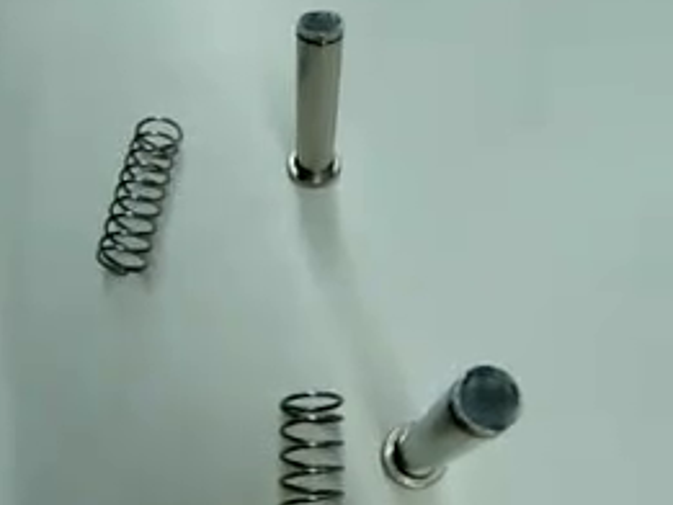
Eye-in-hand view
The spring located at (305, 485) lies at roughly twelve centimetres from the camera.
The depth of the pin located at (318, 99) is fourteen centimetres.
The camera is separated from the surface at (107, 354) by fourteen centimetres.
